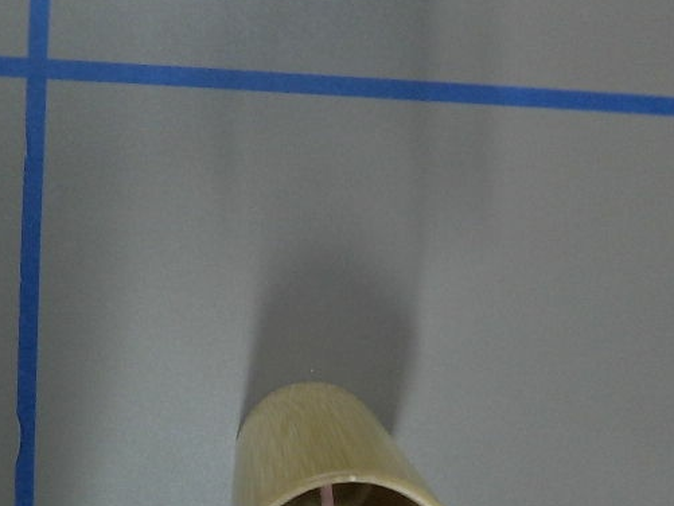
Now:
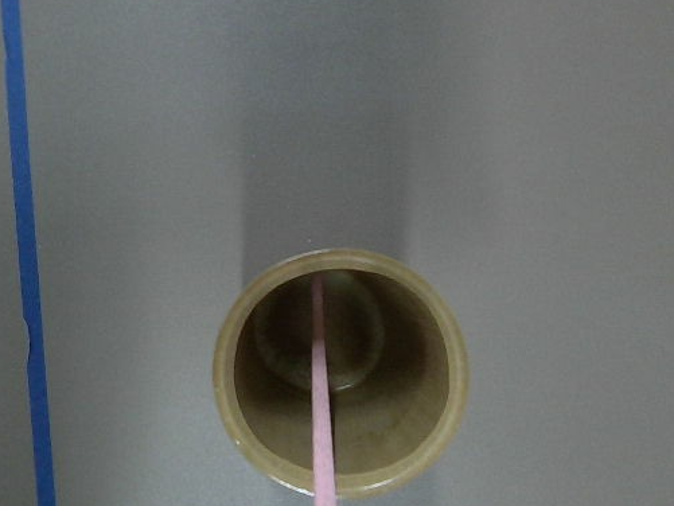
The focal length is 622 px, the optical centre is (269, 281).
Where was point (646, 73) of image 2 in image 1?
[647, 248]
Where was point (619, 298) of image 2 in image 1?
[595, 454]
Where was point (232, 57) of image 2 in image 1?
[256, 183]
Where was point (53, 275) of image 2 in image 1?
[52, 377]
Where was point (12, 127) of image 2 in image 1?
[25, 225]
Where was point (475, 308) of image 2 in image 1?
[462, 451]
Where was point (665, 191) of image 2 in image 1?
[649, 360]
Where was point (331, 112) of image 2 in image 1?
[347, 249]
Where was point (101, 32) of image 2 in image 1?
[127, 142]
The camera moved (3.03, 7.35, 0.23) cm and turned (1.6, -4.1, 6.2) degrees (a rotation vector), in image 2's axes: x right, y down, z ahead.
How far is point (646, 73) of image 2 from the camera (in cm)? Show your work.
Same point in image 1: (647, 248)
Lens distortion: small
Without the rotation = (647, 248) rotated by (-1.6, 4.1, -6.2) degrees = (705, 219)
Shift in y = 219 - 73 = 146 px
Pixels from centre = 219 - 281 = -62 px
Depth = (focal length * move down - pixels from centre * move ahead) / shift = (622 * 7.35 - (-62) * 0.23) / 146 = (4571.7 - (-14.26)) / 146 = 4585.96 / 146 = 31.4 cm
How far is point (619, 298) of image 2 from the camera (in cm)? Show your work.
Same point in image 1: (595, 454)
Lens distortion: small
Without the rotation = (595, 454) rotated by (-1.6, 4.1, -6.2) degrees = (676, 440)
Shift in y = 440 - 298 = 142 px
Pixels from centre = 440 - 281 = 159 px
Depth = (focal length * move down - pixels from centre * move ahead) / shift = (622 * 7.35 - 159 * 0.23) / 142 = (4571.7 - 36.57) / 142 = 4535.13 / 142 = 31.9 cm
